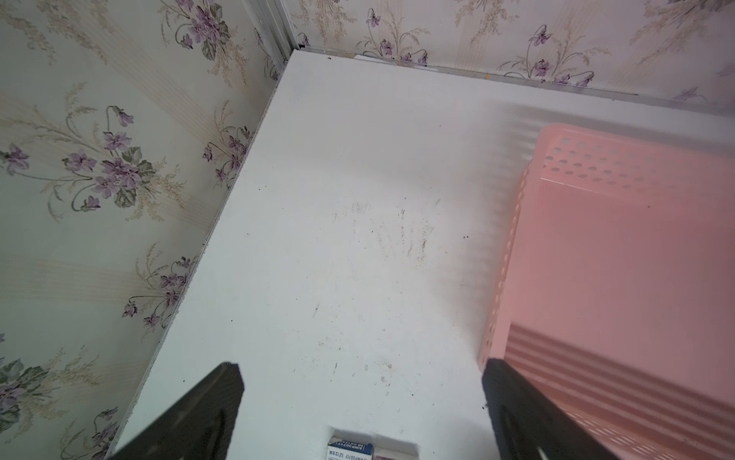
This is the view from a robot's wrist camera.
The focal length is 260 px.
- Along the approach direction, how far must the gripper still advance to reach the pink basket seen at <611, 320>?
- 14.2 cm.
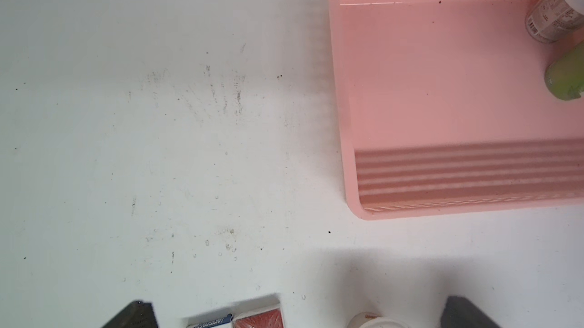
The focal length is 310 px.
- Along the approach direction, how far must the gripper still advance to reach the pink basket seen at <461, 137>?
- 25.2 cm.
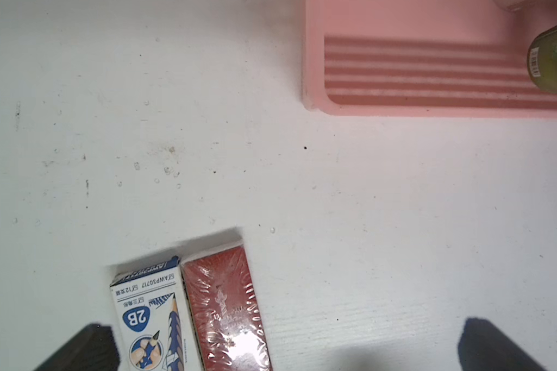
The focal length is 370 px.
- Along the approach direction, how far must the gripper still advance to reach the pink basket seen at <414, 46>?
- 24.8 cm.
